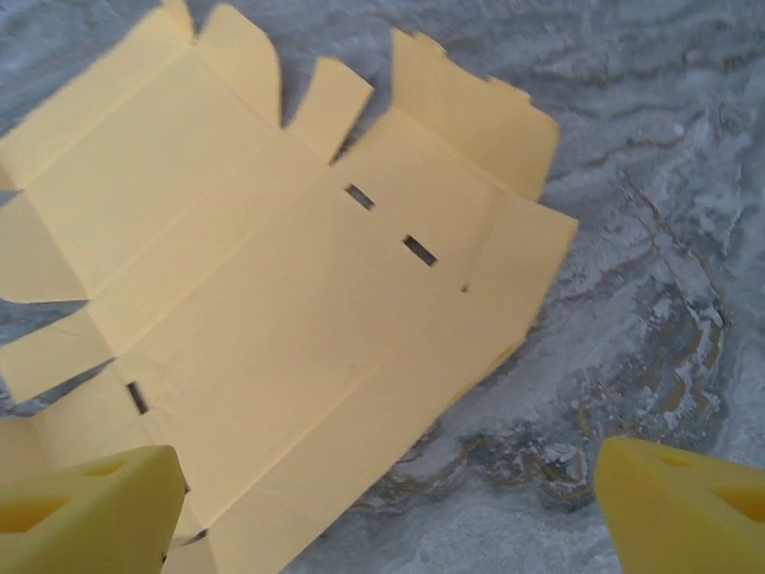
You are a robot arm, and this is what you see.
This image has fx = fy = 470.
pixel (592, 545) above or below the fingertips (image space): below
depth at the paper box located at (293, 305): 0.225 m
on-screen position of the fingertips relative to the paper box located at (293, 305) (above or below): below
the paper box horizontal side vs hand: left
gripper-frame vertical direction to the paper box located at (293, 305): down
